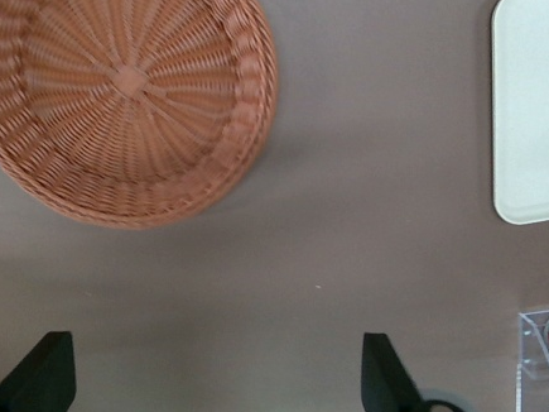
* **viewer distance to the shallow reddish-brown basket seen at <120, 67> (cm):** 49
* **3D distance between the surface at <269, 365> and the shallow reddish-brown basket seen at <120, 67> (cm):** 40
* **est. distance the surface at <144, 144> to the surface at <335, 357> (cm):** 36
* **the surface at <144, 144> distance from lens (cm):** 51
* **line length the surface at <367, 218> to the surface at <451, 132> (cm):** 13
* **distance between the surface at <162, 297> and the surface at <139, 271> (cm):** 4
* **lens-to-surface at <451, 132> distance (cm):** 55
